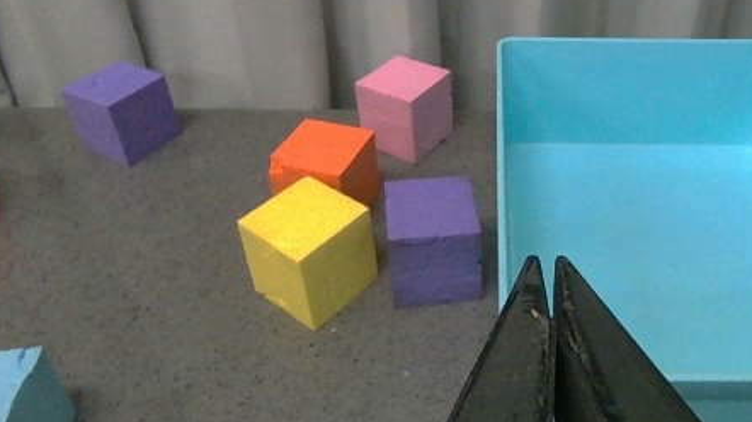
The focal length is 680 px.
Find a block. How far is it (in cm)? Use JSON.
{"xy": [308, 240], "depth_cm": 40.5}
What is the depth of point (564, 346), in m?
0.081
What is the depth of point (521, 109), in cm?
58.7
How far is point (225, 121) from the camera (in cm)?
63.9
